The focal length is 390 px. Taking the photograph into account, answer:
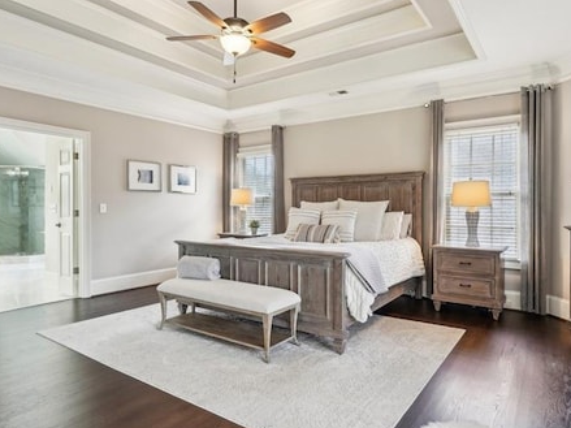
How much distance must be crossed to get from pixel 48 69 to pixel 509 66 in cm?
512

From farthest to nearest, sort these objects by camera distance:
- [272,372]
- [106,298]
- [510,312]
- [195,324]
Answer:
[106,298]
[510,312]
[195,324]
[272,372]

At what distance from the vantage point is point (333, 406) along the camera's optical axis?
2.37 m

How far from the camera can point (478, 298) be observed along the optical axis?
4.23 metres

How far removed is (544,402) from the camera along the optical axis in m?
2.37

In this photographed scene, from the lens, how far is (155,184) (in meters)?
6.05

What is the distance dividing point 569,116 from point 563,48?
707 mm

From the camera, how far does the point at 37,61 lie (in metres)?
4.26

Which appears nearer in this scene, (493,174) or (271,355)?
(271,355)

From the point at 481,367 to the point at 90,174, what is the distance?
498cm

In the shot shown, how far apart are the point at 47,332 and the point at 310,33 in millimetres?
4165

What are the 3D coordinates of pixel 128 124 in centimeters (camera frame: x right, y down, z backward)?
(-226, -129, -572)

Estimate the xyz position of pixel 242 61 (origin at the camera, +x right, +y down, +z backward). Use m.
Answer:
(-0.60, -2.13, -5.51)

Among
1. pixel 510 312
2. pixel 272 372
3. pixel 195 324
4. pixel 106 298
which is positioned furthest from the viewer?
pixel 106 298

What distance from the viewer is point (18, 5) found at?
366cm

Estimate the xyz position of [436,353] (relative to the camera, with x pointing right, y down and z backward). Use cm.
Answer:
(124, 114, -318)

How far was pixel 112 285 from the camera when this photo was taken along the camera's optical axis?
18.1 ft

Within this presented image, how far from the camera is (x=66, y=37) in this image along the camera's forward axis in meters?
4.24

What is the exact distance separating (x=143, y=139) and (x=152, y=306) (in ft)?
8.36

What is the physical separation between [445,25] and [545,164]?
72.6 inches

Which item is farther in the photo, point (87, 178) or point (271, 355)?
point (87, 178)

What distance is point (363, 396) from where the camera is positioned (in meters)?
2.50
